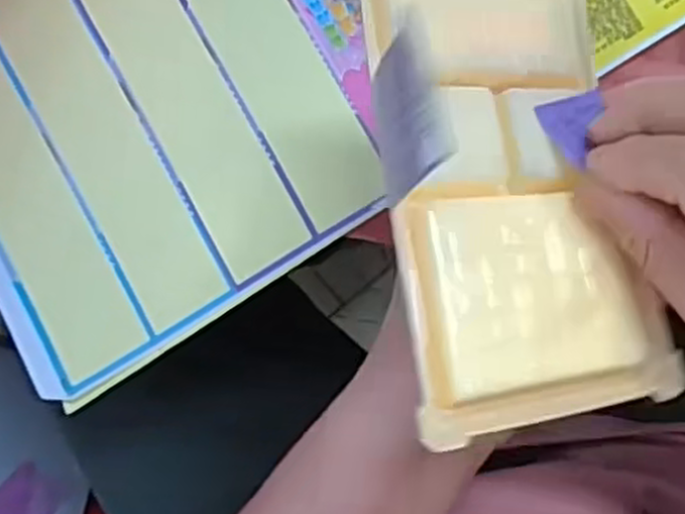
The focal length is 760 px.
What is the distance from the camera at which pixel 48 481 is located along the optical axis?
0.617 meters

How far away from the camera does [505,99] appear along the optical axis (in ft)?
0.718

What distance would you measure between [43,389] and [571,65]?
0.837 ft

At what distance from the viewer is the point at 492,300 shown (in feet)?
0.658

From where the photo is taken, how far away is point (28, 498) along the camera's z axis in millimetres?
602

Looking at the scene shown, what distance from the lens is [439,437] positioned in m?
0.191

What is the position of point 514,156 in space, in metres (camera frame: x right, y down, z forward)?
(0.051, -0.030, 0.216)

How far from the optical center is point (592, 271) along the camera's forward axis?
21.2 centimetres

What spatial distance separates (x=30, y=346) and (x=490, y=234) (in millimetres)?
229

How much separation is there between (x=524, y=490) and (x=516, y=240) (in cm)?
15.8

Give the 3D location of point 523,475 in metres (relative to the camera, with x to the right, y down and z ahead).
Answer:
(0.079, 0.092, 0.327)

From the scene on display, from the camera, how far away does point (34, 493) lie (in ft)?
1.984

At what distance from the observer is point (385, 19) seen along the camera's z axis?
22.0cm

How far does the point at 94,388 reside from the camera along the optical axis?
1.160 ft

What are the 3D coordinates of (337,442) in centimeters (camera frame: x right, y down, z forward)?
(0.1, 5.5, 24.3)

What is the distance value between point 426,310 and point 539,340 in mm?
34
